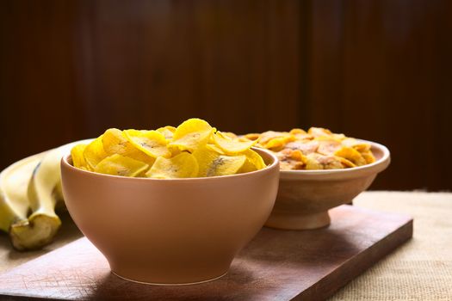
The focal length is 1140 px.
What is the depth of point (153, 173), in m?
0.761
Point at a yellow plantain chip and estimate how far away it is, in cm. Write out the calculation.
Pixel: (120, 166)
Edge pixels: (96, 165), (148, 168)
Size in pixels = √((148 − 96)² + (168 − 165)²) = 52 px
True size ≈ 3.5 cm
Distance from the camera = focal length × true size ÷ size in pixels = 1140 × 3.5 ÷ 52 = 76.7 cm
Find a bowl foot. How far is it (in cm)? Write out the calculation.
Pixel: (169, 284)
Edge pixels: (111, 272), (225, 274)
Size in pixels = √((225 − 111)² + (274 − 272)²) = 114 px
True size ≈ 8.0 cm
Distance from the camera = focal length × true size ÷ size in pixels = 1140 × 8.0 ÷ 114 = 80.0 cm
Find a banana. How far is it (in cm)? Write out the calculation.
Pixel: (41, 203)
Edge pixels: (26, 249), (60, 146)
Size in pixels = √((60 − 26)² + (249 − 146)²) = 108 px
True size ≈ 9.3 cm
Distance from the camera = focal length × true size ÷ size in pixels = 1140 × 9.3 ÷ 108 = 98.2 cm
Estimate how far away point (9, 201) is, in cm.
97.8
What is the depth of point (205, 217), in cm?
76.2
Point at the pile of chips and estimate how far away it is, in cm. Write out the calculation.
Pixel: (169, 153)
Edge pixels: (71, 153), (256, 153)
Size in pixels = 256 − 71 = 185 px
True size ≈ 12.8 cm
Distance from the camera = focal length × true size ÷ size in pixels = 1140 × 12.8 ÷ 185 = 78.9 cm
